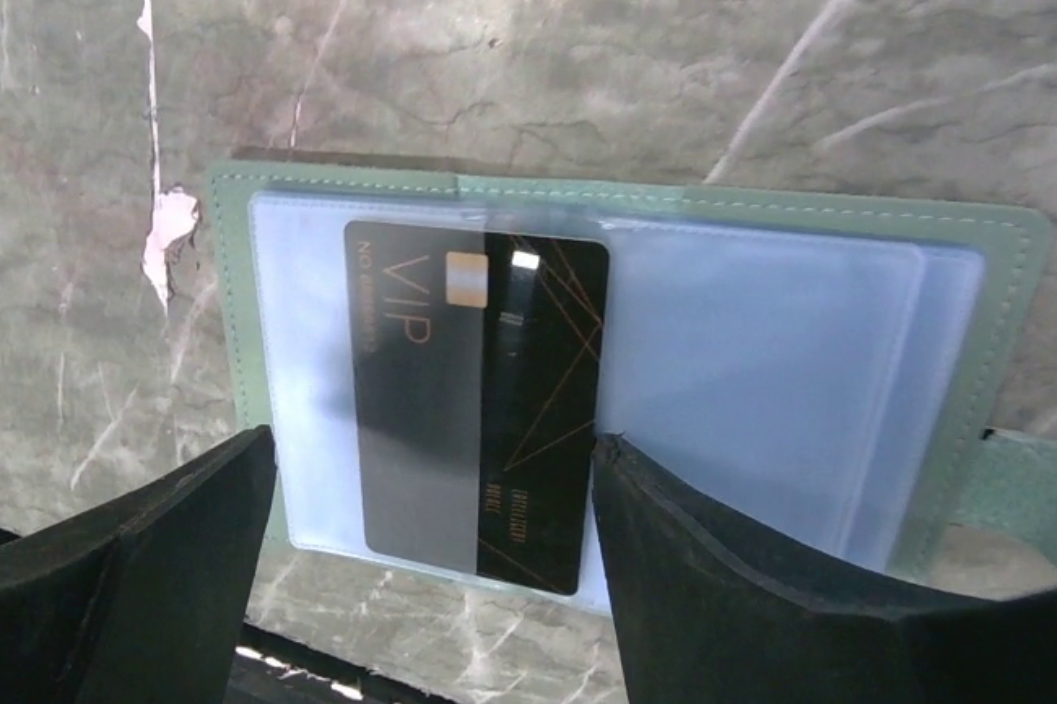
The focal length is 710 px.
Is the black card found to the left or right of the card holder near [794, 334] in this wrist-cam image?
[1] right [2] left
[2]
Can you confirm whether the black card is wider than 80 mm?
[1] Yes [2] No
[2]
